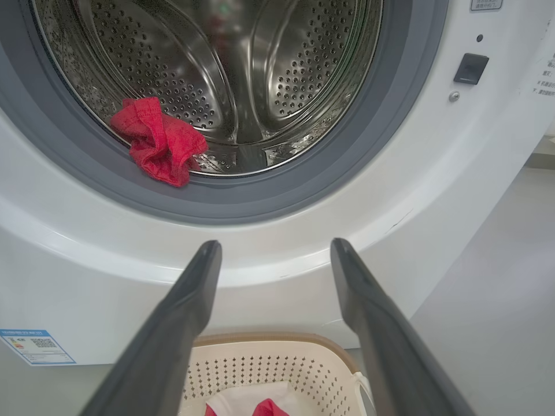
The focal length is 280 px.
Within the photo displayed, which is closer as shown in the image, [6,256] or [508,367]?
[6,256]

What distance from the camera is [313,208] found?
291 mm

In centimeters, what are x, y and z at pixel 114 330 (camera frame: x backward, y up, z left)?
(-34.9, -15.8, 21.0)

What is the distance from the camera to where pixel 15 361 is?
1.393 feet

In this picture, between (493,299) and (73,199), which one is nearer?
(73,199)

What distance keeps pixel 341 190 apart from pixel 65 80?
11.15 inches

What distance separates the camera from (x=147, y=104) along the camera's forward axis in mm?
268

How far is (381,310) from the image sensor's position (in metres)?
0.071

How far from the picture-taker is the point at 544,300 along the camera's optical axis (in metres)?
0.640

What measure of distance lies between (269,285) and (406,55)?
0.841 feet

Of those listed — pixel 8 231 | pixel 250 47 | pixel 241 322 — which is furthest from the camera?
pixel 250 47

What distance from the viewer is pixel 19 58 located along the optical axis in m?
0.194

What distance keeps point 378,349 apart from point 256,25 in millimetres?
538

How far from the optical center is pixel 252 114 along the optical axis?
0.555 metres

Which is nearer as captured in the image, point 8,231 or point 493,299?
point 8,231

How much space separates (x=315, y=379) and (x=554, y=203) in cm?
118.5

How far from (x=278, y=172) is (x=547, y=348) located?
26.82 inches

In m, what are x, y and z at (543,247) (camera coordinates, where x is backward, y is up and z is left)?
(-0.801, -0.115, -0.788)

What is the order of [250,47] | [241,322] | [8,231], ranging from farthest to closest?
[250,47] > [241,322] > [8,231]

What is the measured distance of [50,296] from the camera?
0.297 m

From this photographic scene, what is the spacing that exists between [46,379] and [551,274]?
113.5 centimetres

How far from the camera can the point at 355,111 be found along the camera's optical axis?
0.258 metres

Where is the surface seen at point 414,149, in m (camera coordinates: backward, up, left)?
(-0.260, 0.053, -0.126)
